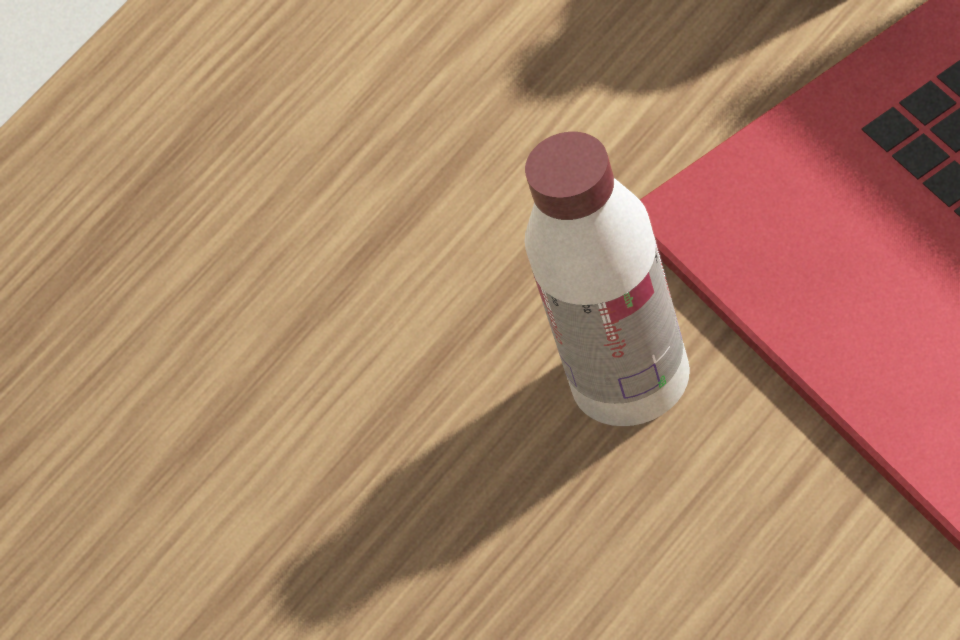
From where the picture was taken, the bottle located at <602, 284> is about 1.25 m away.
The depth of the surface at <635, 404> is 1.31 m.
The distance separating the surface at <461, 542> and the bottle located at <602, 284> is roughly 0.12 m.
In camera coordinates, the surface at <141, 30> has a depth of 1.50 m.
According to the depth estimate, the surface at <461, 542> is 1.31 m from the camera.
